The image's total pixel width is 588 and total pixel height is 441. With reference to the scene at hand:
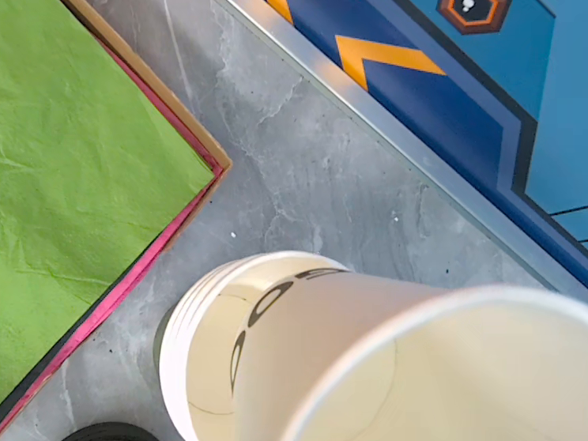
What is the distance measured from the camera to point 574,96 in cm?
36.3

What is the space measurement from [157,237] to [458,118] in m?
0.26

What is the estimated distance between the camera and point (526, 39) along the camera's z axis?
346mm

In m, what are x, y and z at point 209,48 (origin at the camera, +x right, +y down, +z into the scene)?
(-0.063, -0.117, 0.382)

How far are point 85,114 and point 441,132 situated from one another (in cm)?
29.4

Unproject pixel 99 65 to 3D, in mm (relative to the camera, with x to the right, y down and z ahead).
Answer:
(-113, -83, 296)

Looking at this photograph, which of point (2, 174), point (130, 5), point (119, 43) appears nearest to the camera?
point (2, 174)

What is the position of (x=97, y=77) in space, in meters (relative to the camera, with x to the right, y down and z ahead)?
(-0.113, -0.077, 0.296)

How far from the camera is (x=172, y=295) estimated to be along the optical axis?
345 millimetres

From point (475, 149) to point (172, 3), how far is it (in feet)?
0.88

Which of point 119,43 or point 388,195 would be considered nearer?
point 119,43

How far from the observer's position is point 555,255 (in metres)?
0.52

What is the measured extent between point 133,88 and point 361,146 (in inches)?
7.51

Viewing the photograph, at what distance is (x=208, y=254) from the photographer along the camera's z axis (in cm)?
35.8

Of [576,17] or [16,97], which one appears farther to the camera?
[576,17]

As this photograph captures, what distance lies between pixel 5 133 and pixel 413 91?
302 millimetres

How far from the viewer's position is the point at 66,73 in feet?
0.95

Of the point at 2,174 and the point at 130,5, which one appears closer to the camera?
the point at 2,174

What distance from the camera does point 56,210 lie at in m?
0.28

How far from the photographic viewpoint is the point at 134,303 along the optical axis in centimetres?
33.4

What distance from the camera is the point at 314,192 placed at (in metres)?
0.40

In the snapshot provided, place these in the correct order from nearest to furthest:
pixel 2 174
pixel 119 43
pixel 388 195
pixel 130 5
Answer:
pixel 2 174 < pixel 119 43 < pixel 130 5 < pixel 388 195

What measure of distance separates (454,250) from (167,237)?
24.7 centimetres
